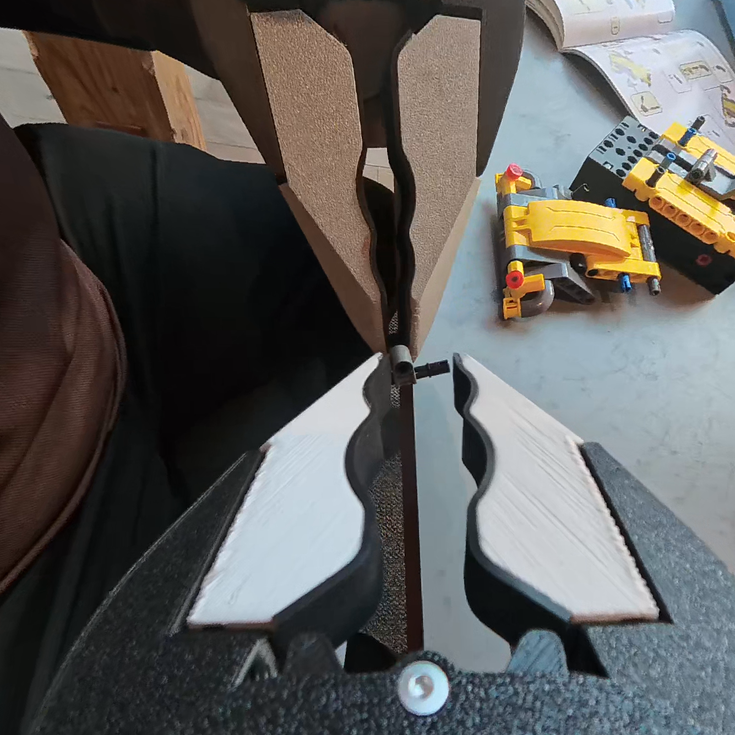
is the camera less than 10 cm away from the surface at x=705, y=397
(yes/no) no
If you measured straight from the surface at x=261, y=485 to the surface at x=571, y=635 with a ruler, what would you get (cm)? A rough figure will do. 6 cm
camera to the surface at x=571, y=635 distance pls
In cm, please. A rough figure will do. 6 cm
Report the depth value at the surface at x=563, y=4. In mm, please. 323 mm
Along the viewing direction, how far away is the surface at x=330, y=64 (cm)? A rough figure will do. 13 cm
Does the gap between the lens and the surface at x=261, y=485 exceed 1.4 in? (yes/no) yes
